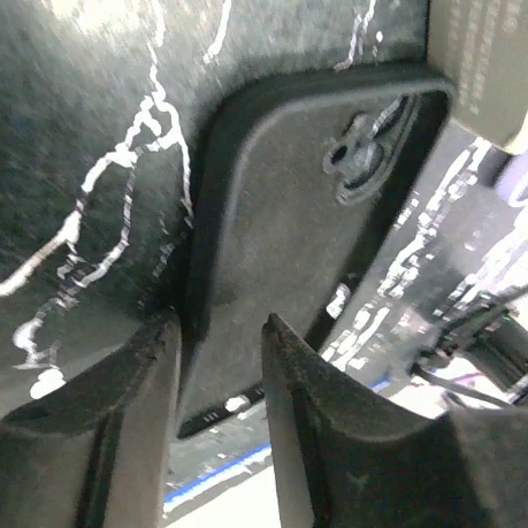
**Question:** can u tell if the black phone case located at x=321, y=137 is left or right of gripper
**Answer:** right

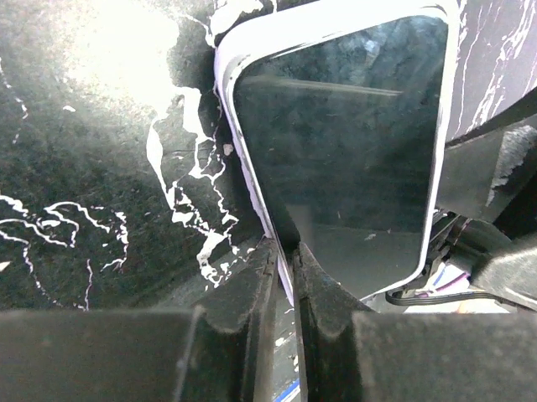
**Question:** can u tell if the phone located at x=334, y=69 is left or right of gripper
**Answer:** right

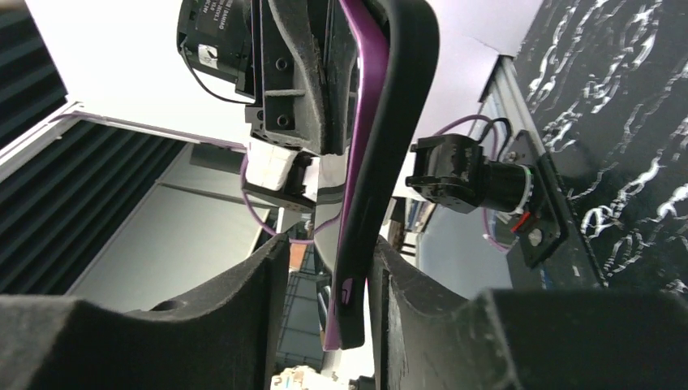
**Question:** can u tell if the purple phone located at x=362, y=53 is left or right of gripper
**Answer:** right

